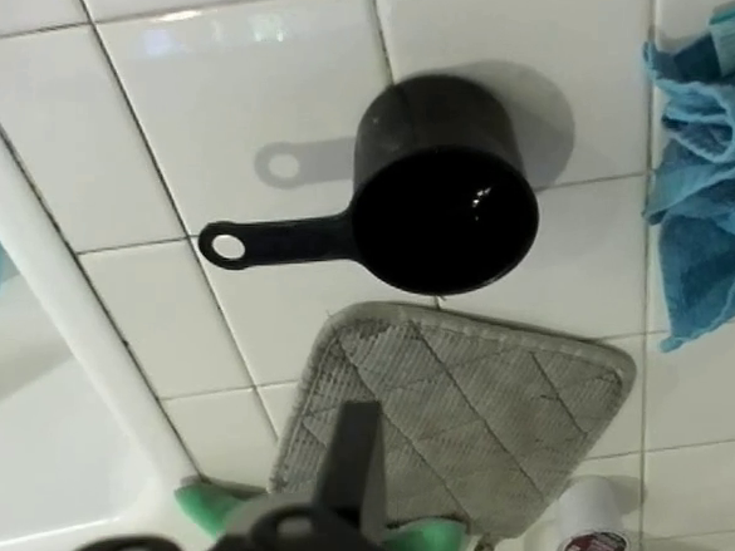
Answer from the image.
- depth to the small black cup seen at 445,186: 0.386 m.
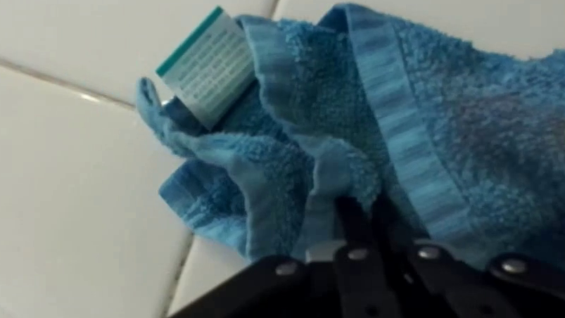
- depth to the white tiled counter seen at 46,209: 0.196 m.
